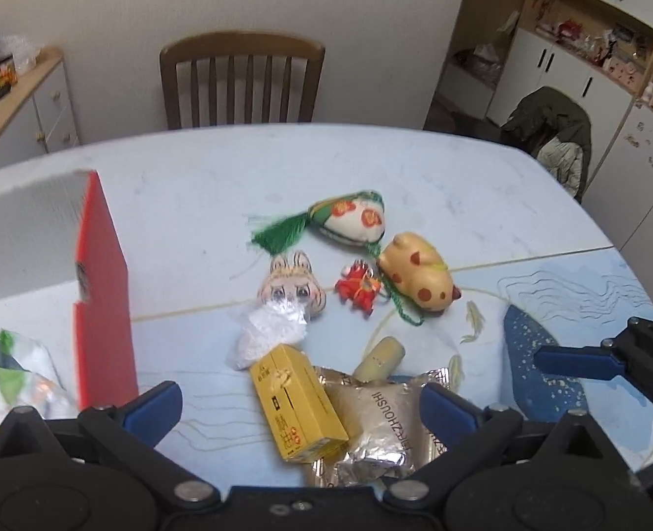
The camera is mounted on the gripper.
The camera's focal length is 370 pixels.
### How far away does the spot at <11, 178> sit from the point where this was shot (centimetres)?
approximately 35.7 centimetres

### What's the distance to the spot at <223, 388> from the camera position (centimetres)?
approximately 24.0 centimetres

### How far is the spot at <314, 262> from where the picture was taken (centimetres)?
approximately 33.7 centimetres

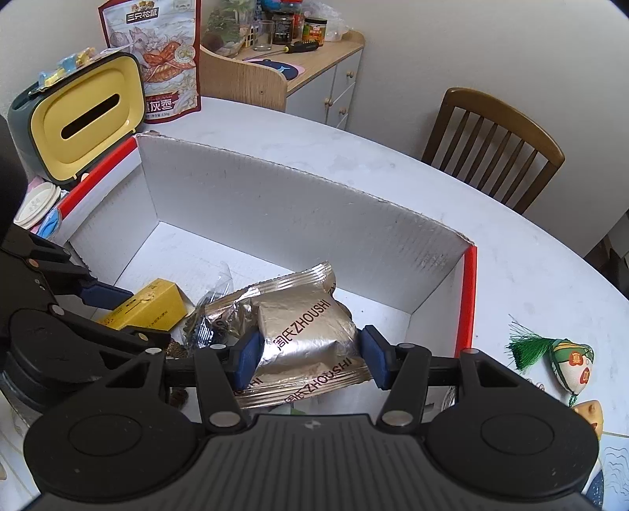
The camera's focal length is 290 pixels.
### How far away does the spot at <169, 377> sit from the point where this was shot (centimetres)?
approximately 8.0 centimetres

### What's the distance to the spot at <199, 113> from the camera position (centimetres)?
approximately 41.4 centimetres

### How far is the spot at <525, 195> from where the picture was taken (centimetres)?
approximately 79.6 centimetres

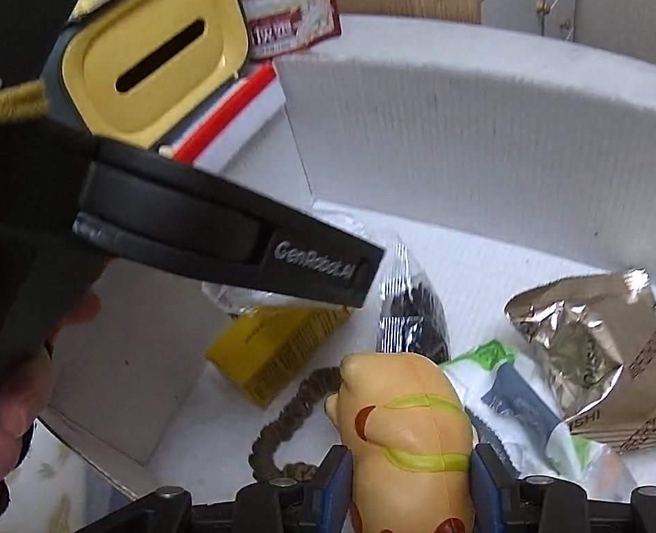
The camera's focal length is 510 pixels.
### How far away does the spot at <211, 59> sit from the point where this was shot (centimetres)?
approximately 43.5 centimetres

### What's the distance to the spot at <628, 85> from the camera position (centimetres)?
approximately 36.1 centimetres

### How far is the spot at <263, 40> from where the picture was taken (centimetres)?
approximately 47.5 centimetres

